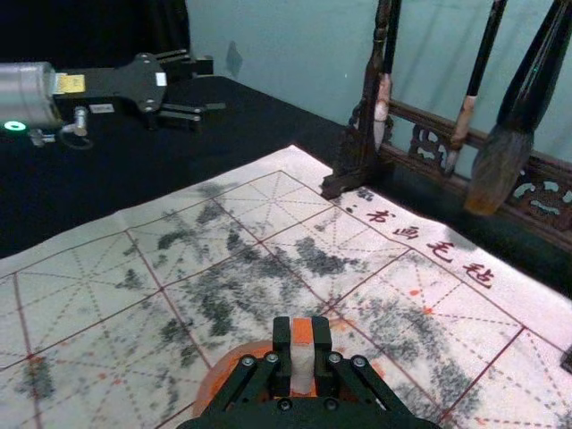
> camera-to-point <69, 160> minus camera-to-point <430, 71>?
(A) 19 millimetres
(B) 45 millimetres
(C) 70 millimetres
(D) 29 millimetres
C
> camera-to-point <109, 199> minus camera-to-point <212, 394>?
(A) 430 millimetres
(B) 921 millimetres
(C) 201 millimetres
C
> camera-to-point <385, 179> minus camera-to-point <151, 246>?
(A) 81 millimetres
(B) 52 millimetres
A
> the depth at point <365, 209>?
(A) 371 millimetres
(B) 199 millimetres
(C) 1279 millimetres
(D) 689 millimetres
A
